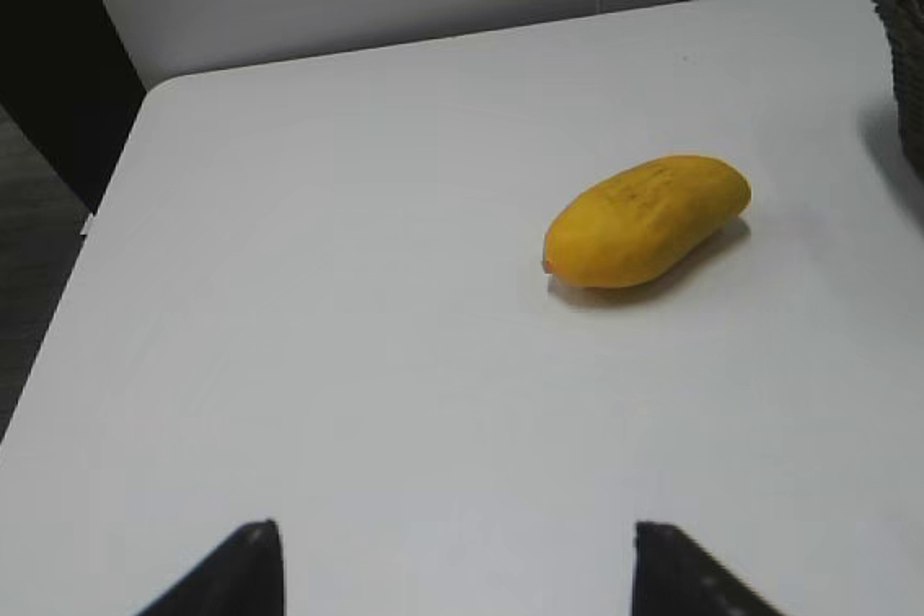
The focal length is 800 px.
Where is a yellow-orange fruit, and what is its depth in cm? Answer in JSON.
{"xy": [647, 222], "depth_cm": 41.4}
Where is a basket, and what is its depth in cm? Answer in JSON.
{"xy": [923, 49], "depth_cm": 39.6}
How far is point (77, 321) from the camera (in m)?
0.482
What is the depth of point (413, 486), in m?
0.388
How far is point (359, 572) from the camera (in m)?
0.362
